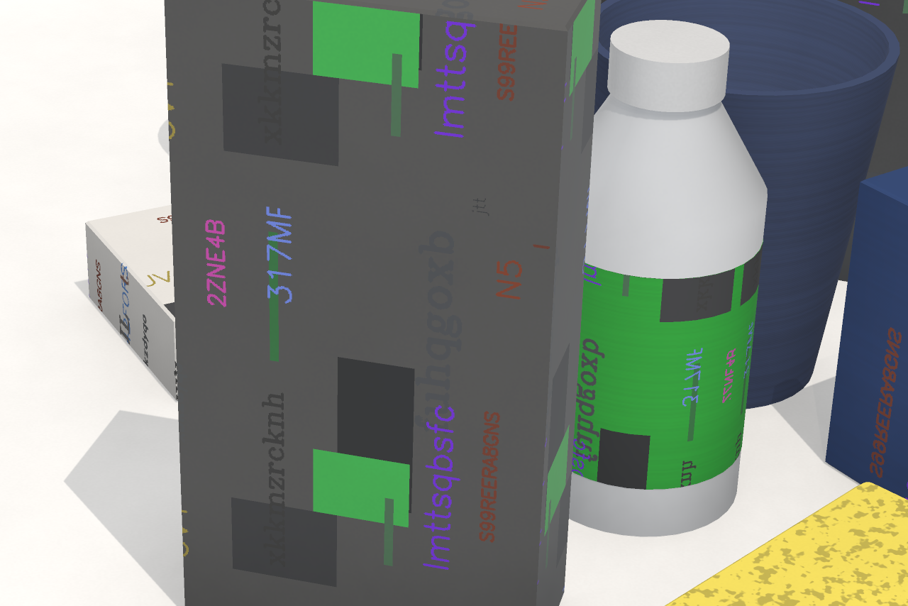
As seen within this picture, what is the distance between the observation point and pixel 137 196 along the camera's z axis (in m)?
0.775

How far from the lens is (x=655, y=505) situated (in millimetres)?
592

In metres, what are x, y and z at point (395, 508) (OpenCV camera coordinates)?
(-0.014, 0.049, 0.528)

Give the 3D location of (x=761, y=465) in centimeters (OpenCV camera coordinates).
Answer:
(8.7, 4.6, 63.0)

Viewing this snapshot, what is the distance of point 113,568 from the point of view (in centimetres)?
57.6

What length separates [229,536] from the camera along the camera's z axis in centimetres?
54.4

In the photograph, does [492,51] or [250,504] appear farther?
[250,504]

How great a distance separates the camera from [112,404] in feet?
2.130

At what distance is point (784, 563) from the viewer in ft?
1.770

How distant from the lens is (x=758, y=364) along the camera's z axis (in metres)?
0.648

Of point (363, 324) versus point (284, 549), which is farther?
point (284, 549)

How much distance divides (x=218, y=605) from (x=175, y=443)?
0.284 feet

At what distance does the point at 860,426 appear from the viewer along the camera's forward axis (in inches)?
24.22

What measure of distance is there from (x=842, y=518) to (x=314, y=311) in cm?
14.8

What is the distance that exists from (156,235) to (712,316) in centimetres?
19.8

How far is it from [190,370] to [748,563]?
5.59 inches

